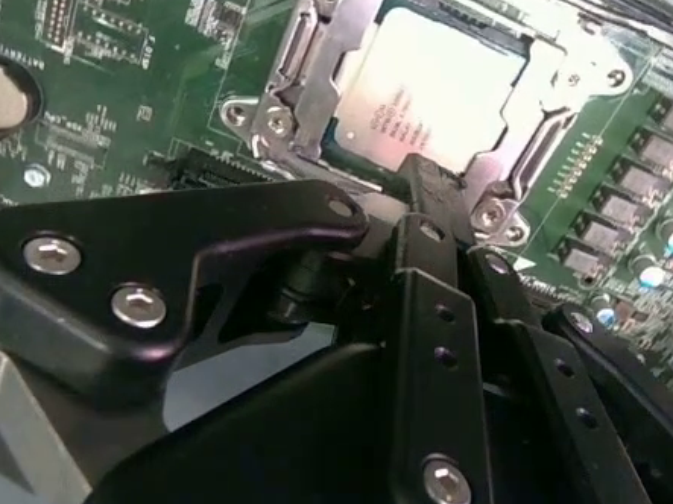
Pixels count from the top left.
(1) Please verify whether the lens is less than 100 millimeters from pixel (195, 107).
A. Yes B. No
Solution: B
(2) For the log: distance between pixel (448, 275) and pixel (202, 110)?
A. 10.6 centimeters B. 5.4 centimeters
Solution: A
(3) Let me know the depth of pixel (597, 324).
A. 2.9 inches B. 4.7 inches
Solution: B
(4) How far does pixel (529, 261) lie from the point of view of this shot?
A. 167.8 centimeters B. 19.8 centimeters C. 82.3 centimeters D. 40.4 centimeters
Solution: B
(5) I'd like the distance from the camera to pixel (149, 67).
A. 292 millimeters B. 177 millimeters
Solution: B
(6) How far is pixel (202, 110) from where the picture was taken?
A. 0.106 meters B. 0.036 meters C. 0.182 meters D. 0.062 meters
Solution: C
